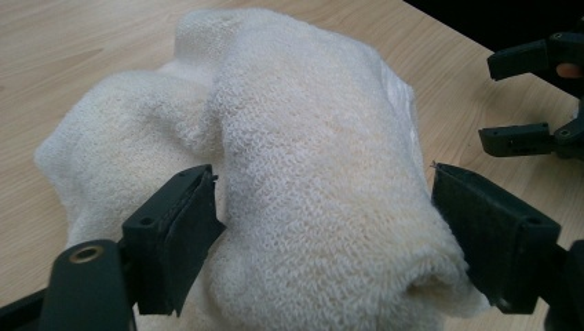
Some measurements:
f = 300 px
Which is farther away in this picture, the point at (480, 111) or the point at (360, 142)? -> The point at (480, 111).
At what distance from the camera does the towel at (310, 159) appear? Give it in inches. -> About 3.2 inches.
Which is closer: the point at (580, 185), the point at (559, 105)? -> The point at (580, 185).
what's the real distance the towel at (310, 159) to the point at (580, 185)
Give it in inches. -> About 10.8 inches.
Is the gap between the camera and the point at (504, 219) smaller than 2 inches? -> Nope.
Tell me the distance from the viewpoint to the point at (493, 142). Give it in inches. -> About 8.2 inches.
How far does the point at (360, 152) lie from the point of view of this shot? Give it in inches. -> About 3.2 inches.
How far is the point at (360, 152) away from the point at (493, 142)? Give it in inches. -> About 7.0 inches.
